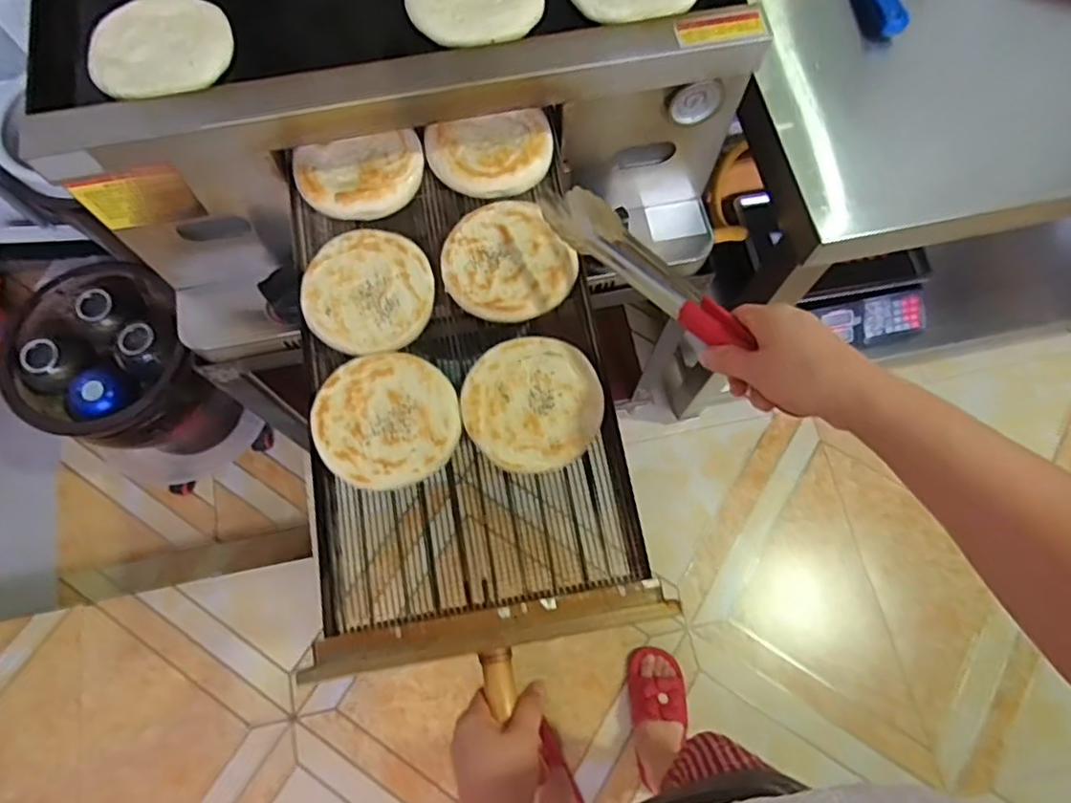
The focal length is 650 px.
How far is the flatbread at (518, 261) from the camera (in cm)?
62.2
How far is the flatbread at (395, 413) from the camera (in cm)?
58.2
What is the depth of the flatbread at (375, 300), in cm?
61.7
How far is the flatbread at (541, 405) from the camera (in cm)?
58.7
